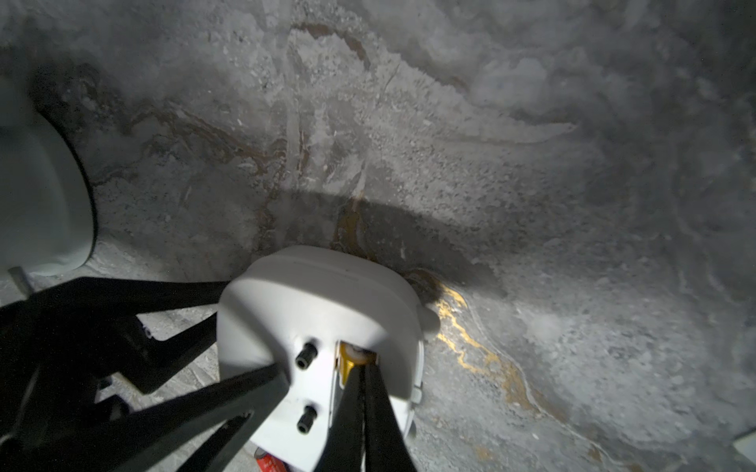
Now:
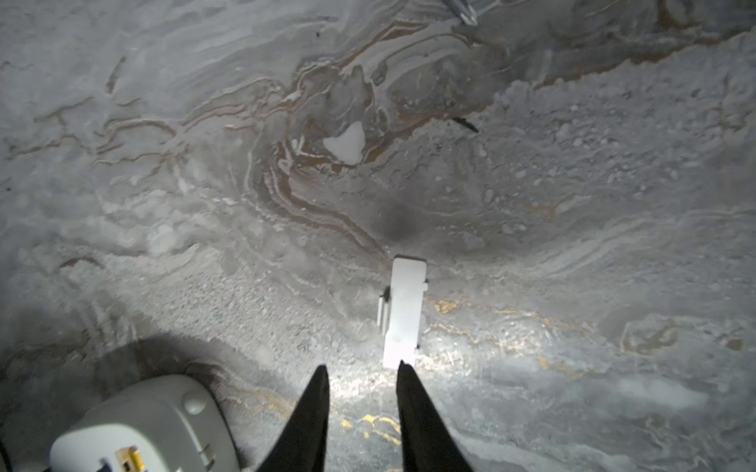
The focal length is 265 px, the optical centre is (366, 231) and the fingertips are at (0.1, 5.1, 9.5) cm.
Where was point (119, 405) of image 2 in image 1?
[339, 280]
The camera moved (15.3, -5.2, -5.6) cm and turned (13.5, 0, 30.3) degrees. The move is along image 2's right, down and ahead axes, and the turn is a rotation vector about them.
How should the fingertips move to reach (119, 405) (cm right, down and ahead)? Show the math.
Same point in image 1: (339, 280)
Lens distortion: small
Corrected for the turn = (339, 280) rotated by (-13.5, 0, -30.3) degrees = (385, 354)
Disparity in x = 385 - 119 = 266 px
Pixels from centre = 385 - 366 = 19 px
Depth = (focal length * move right - pixels from centre * move ahead) / disparity = (265 * 15.3 - 19 * (-5.6)) / 266 = (4054.5 - (-106.4)) / 266 = 4160.9 / 266 = 15.6 cm
Right of the camera: about -14.6 cm
Down from the camera: about 9.7 cm
Offset = (right, down, depth) - fingertips = (-14.6, 9.7, 15.6) - (0.1, 5.1, 9.5) = (-14.7, 4.6, 6.1) cm
If I closed now, would that point be between the fingertips? no
